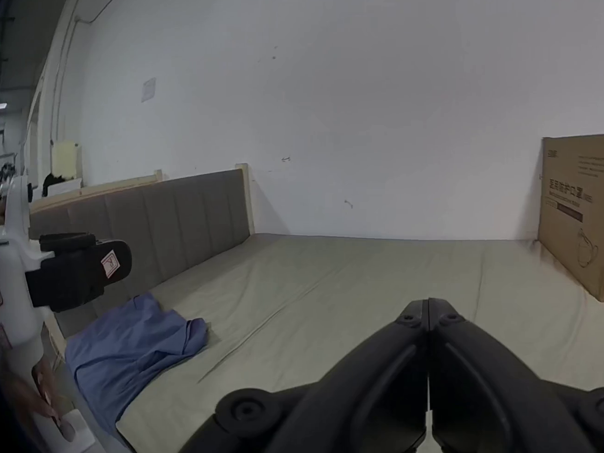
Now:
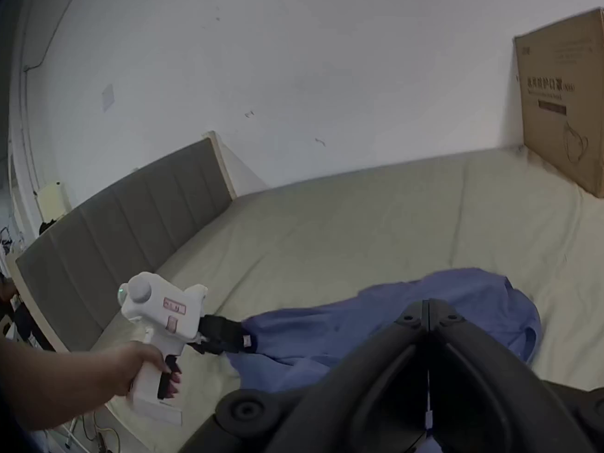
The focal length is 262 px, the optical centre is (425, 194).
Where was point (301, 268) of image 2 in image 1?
[325, 327]
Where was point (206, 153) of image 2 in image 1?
[236, 183]
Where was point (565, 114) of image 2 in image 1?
[580, 221]
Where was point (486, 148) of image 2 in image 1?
[502, 239]
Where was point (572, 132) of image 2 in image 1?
[585, 238]
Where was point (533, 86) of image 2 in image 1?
[554, 188]
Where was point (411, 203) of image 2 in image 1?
[431, 284]
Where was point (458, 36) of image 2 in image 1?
[494, 131]
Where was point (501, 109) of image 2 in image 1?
[521, 204]
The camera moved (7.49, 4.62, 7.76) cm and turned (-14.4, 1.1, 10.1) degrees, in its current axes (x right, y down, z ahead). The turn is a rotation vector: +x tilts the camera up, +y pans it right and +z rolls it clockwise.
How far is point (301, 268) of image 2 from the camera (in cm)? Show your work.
In image 1: (325, 327)
Lens distortion: too large to triangulate
Estimated depth ~ 53.9 cm
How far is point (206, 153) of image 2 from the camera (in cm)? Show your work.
In image 1: (236, 183)
Lens distortion: too large to triangulate
Estimated depth ~ 98.0 cm
